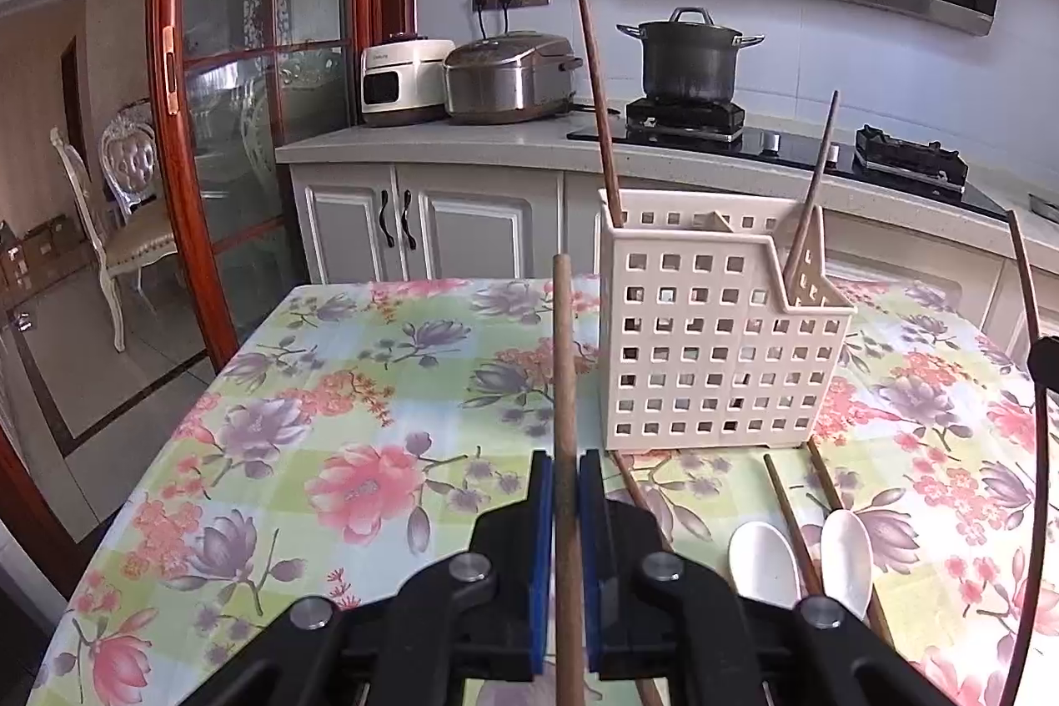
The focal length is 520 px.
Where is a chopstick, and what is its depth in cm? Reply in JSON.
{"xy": [570, 660], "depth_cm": 10.4}
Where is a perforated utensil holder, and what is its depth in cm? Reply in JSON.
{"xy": [715, 355], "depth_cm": 28.4}
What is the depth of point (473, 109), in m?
1.063
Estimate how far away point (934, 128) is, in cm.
95.2
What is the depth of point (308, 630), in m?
0.057
